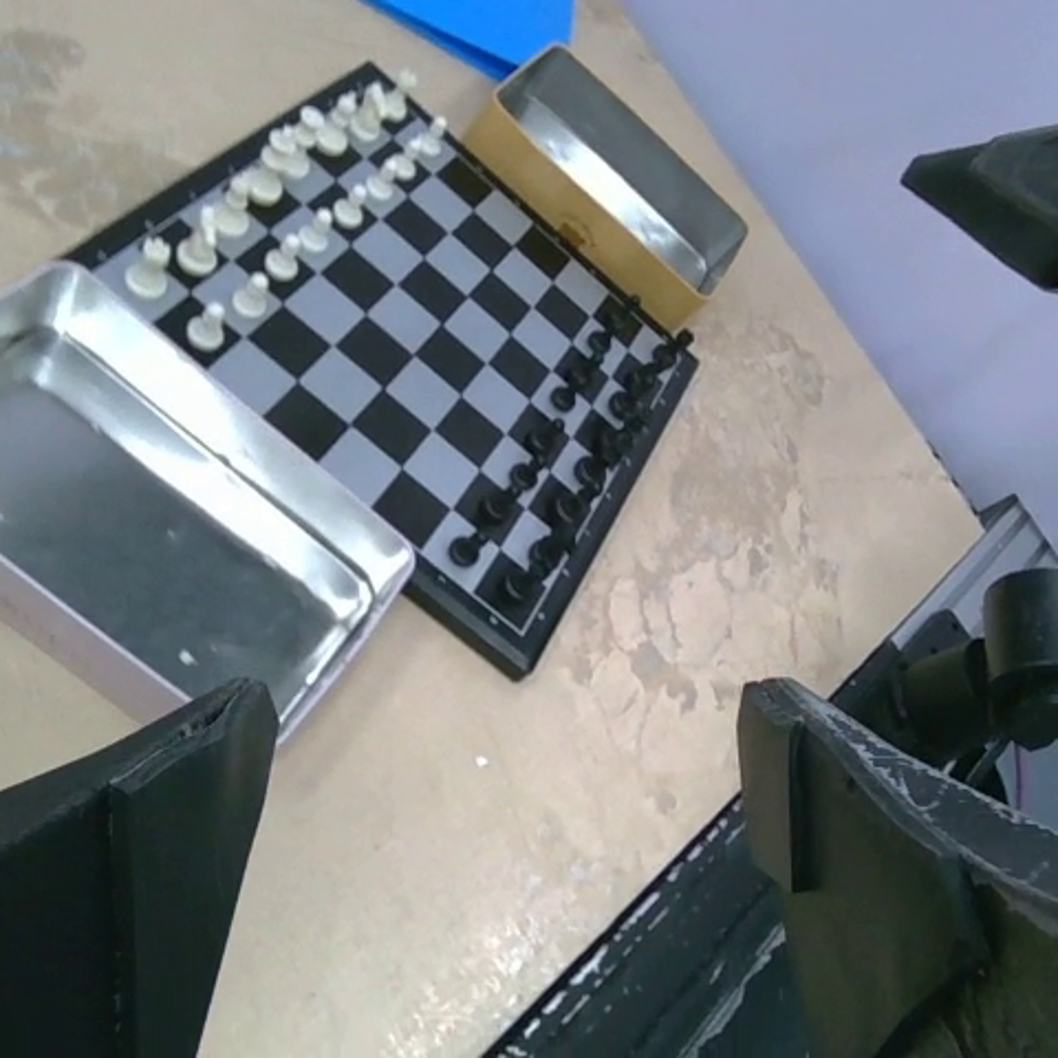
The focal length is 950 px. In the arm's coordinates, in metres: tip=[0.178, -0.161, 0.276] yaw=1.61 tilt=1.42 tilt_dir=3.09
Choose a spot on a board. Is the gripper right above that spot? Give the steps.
Board: at (446, 318)
Going straight down, the gripper lands at: (161, 939)
Error right in the picture ≈ 0.076 m
Error up in the picture ≈ 0.325 m
Picture right, in the arm's axes = (cos(yaw), sin(yaw)) = (cos(1.61), sin(1.61)) = (-0.039, 0.999)
Picture up, in the arm's axes = (-sin(yaw), cos(yaw)) = (-0.999, -0.039)
Move = error right × picture right + error up × picture up = 0.076 × (-0.039, 0.999) + 0.325 × (-0.999, -0.039) = (-0.328, 0.063) m
Target = tip + move = (0.178, -0.161) + (-0.328, 0.063) = (-0.150, -0.098) m
Length of the move = √((-0.328)² + 0.063²) = 0.334 m
Lined up (within 0.02 m)? 0.334 ≥ 0.02, so no
